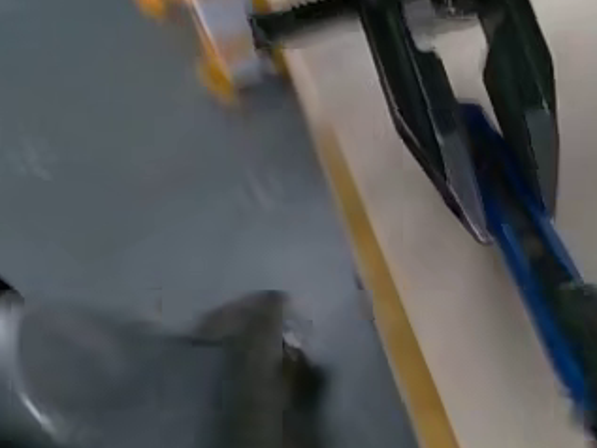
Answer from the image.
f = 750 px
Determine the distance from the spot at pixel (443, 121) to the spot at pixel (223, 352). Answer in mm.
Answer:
123 mm
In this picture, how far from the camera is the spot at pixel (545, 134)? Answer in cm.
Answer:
18.3 cm
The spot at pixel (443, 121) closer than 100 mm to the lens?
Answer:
no
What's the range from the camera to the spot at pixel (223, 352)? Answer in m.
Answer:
0.078 m
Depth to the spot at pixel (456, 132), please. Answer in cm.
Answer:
18.6 cm
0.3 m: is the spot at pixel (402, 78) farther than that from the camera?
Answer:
no
